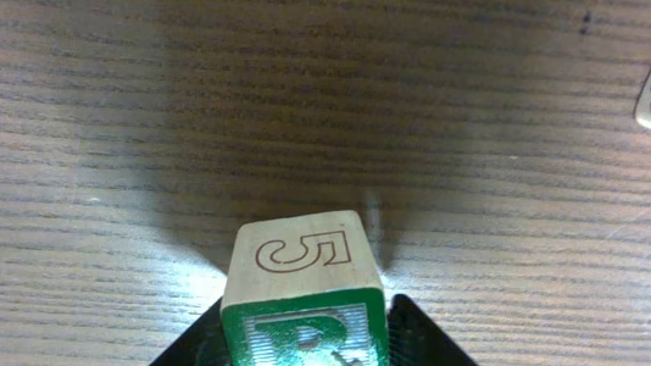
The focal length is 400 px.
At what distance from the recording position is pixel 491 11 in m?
0.08

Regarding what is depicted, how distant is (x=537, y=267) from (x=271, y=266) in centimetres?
7.6

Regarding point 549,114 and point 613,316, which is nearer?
point 549,114

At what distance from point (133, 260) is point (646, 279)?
142 millimetres

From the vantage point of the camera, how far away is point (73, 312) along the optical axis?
0.344 ft

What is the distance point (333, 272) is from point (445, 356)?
0.079ft

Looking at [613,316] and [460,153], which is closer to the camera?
[460,153]

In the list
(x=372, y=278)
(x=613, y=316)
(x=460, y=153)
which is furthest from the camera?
(x=613, y=316)

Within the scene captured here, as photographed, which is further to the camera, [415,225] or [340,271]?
[415,225]

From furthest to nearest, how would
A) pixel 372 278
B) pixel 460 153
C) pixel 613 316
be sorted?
1. pixel 613 316
2. pixel 460 153
3. pixel 372 278

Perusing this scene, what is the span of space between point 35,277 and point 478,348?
4.95 inches

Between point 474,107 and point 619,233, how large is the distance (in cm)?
5.7

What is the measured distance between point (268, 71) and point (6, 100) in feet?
0.19

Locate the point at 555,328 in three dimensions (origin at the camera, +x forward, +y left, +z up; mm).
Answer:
(120, -68, -43)

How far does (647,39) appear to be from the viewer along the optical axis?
0.09 m

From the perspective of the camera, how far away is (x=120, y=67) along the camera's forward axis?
81 mm

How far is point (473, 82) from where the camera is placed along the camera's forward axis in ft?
0.29

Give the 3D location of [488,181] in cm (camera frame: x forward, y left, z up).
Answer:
(9.9, -4.0, 0.0)

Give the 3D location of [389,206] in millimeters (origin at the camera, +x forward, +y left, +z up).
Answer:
(100, -16, -6)

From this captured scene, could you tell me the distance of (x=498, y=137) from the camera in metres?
0.09

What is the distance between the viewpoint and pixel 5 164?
87mm

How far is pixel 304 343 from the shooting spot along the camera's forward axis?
7.6 cm

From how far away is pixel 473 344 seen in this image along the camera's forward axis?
121 millimetres
